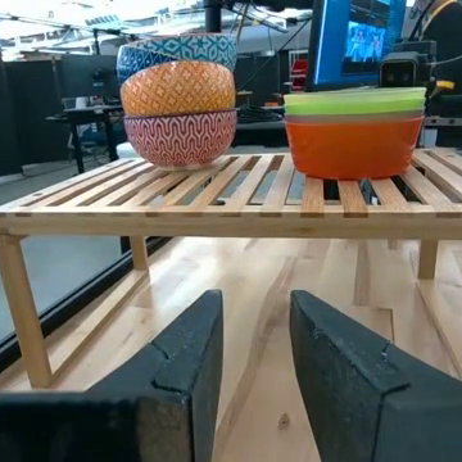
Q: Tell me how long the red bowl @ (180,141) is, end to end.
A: 10.1 cm
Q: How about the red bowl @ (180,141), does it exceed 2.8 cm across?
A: yes
